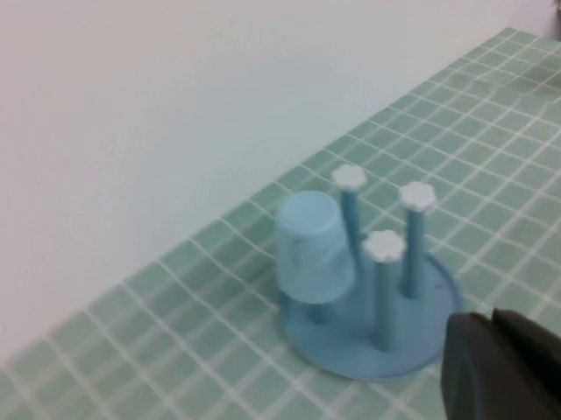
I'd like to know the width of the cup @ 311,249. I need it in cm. 6.4
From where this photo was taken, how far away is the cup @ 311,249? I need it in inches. 18.0
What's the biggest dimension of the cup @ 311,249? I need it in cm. 10.1
